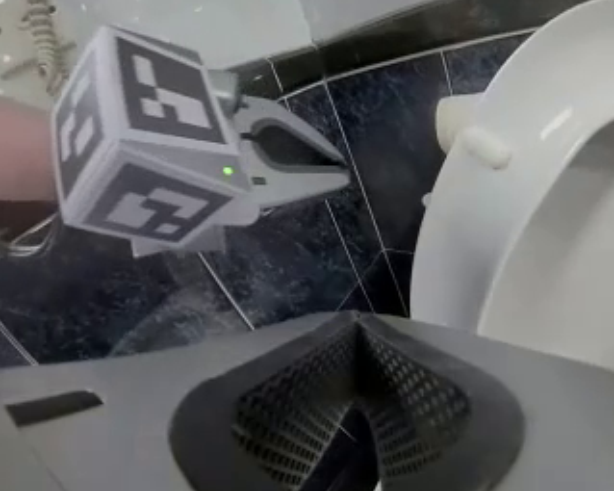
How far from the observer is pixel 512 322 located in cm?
20.9

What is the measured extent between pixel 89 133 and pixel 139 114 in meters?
0.02

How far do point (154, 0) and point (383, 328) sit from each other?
1.349 ft

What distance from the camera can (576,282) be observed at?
0.579 ft

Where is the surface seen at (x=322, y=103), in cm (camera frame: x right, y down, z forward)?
(2.2, -25.1, 47.4)

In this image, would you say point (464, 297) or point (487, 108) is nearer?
point (487, 108)

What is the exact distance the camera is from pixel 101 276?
1.010 ft

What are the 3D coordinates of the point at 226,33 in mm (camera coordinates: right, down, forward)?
(-124, -281, 328)

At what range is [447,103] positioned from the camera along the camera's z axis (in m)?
0.30

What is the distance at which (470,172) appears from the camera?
6.95 inches

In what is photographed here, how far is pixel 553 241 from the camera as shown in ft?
0.53

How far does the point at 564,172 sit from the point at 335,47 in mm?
416

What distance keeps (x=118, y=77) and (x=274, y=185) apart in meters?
0.11

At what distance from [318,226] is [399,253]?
0.24 meters

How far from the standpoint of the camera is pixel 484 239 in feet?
0.59

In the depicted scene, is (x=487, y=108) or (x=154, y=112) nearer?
(x=154, y=112)

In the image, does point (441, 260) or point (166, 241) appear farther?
point (441, 260)

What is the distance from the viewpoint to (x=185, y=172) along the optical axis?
11.6cm

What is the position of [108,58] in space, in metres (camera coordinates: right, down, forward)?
(-0.090, -0.073, 0.099)

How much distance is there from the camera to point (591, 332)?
7.26 inches

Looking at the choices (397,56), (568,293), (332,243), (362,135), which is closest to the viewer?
(568,293)

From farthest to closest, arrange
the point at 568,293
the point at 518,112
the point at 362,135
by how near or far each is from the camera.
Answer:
the point at 362,135, the point at 568,293, the point at 518,112
